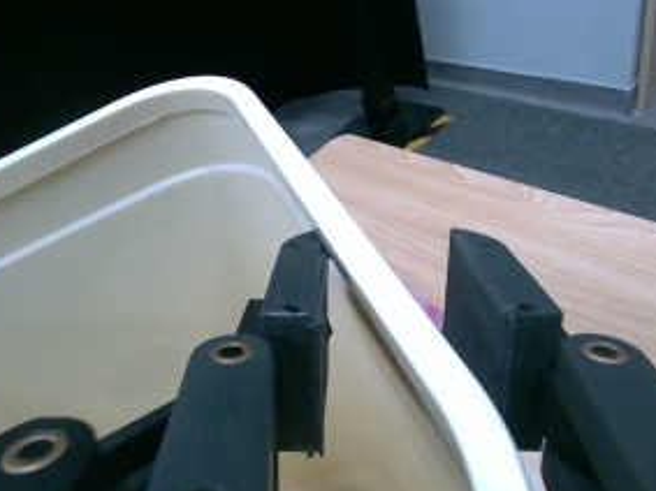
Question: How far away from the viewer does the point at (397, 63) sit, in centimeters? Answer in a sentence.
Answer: The depth of the point at (397, 63) is 161.0 cm.

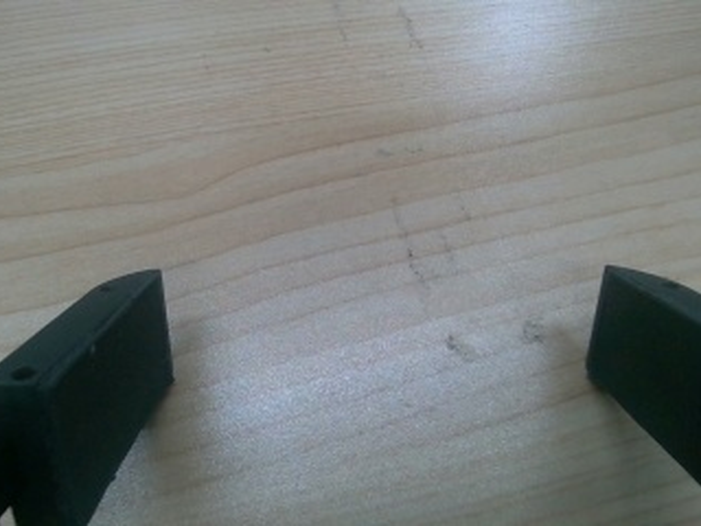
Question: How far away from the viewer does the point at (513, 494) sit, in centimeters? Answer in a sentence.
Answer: The depth of the point at (513, 494) is 9.3 cm.

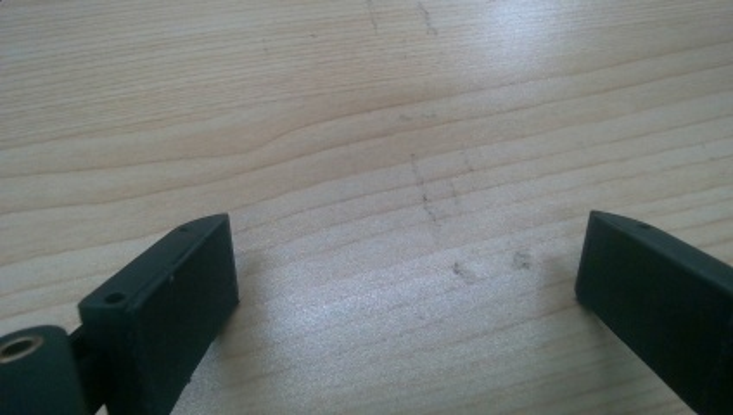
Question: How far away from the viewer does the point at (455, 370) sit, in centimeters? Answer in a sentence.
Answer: The depth of the point at (455, 370) is 9.3 cm.

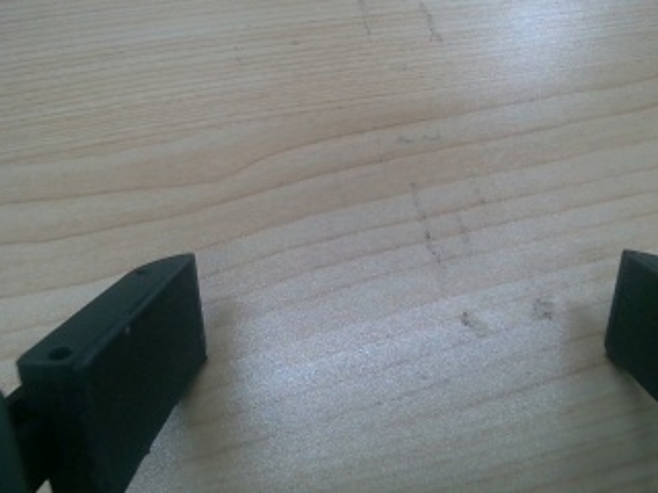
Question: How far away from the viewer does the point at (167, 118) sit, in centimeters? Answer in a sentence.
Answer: The depth of the point at (167, 118) is 13.6 cm.

